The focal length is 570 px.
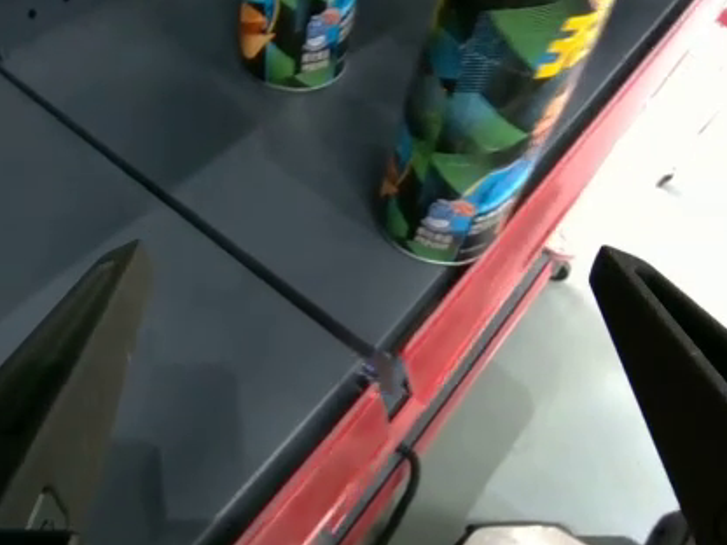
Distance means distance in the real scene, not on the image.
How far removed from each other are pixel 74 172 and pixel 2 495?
0.266m

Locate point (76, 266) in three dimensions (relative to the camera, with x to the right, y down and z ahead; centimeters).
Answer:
(-13.5, -0.3, 26.4)

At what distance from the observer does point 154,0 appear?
380mm

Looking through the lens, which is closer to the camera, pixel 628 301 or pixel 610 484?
pixel 628 301

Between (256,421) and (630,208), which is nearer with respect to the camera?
(256,421)

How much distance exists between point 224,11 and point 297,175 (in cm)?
15.2

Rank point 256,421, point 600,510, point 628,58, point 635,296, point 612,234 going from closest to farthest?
point 635,296
point 256,421
point 628,58
point 600,510
point 612,234

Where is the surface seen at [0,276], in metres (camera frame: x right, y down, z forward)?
(-0.166, 0.002, 0.256)

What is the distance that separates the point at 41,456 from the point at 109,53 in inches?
13.13

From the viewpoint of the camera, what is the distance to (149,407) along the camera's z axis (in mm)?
231

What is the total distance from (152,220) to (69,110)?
94mm

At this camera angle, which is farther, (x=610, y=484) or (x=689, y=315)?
(x=610, y=484)

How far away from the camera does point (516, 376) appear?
126.8 cm

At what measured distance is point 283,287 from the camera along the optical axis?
27.2 cm

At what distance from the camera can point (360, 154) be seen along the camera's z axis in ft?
1.064

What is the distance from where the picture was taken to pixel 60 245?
270 mm

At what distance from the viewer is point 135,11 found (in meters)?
0.372

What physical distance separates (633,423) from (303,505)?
121.3 centimetres

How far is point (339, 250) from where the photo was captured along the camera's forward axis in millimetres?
286

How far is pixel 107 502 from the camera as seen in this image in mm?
209

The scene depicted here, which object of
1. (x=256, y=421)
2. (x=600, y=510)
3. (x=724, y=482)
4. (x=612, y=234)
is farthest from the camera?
(x=612, y=234)

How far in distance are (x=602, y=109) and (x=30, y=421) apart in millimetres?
386

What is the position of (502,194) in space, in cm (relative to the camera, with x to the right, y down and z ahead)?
(6.1, -3.4, 26.0)
